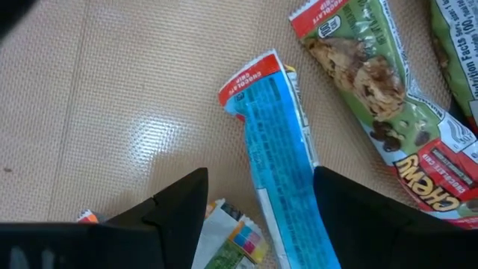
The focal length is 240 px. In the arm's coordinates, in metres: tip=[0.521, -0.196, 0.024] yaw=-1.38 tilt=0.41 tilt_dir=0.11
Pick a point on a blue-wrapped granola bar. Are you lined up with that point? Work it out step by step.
Blue-wrapped granola bar: pixel (280, 150)
Spot straight below the gripper: (262, 177)
Offset right in the picture ≈ 0.008 m
Offset up in the picture ≈ 0.013 m
Picture right, in the arm's axes = (cos(yaw), sin(yaw)) = (cos(-1.38), sin(-1.38)) = (0.190, -0.982)
Picture up, in the arm's axes = (-sin(yaw), cos(yaw)) = (0.982, 0.190)
Move = offset right * picture right + offset up * picture up = 0.008 * (0.190, -0.982) + 0.013 * (0.982, 0.190) = (0.014, -0.005) m
Target = tip + move = (0.521, -0.196) + (0.014, -0.005) = (0.535, -0.201) m
Distance to move = sqrt(0.014^2 + (-0.005)^2) = 0.015 m
Lined up (within 0.02 m)? 0.015 < 0.02, so yes
